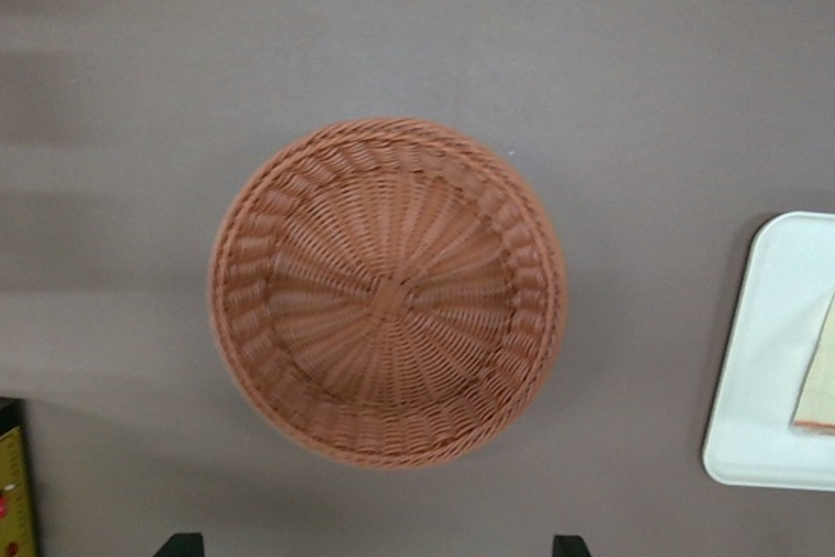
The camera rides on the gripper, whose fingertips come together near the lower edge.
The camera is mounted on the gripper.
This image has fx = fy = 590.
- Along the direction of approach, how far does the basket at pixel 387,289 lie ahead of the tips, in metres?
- 0.38 m
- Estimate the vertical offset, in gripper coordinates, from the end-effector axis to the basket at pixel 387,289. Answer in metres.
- up: 0.05 m
